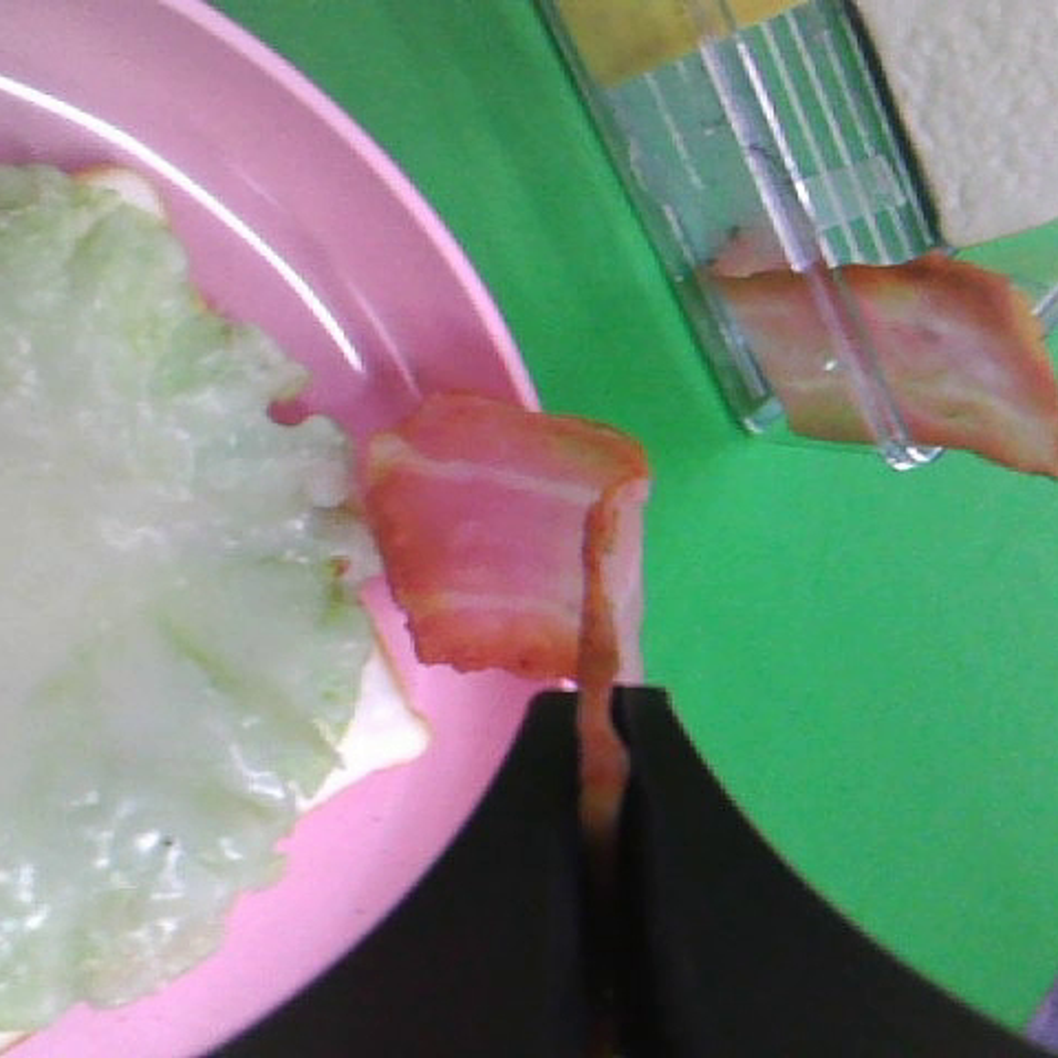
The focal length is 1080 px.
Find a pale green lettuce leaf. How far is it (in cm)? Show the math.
Position in the image: (89, 616)
Edge pixels: (157, 206), (157, 984)
Apparent size = 984 - 206 = 778 px
Actual size: about 11.4 cm
Distance = focal length * actual size / apparent size = 1080 * 11.4 / 778 = 15.8 cm
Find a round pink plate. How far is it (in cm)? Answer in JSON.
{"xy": [397, 289], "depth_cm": 18.9}
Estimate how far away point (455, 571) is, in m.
0.17
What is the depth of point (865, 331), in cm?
22.1
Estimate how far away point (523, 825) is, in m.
0.09
